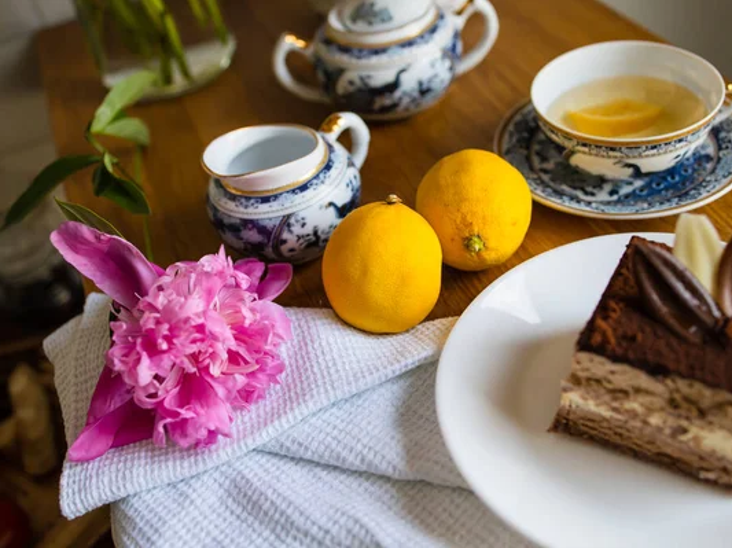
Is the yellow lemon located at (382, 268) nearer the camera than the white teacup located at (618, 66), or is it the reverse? The yellow lemon, by the look of it.
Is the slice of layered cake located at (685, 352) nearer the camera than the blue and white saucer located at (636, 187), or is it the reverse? The slice of layered cake, by the look of it.
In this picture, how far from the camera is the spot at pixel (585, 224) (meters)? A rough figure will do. I'd estimate 0.57 meters.
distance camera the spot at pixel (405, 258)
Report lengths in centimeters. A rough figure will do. It's 50 centimeters away.
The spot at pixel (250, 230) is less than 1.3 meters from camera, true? yes
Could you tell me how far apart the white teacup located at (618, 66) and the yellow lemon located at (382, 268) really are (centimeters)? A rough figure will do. The distance is about 21 centimeters.
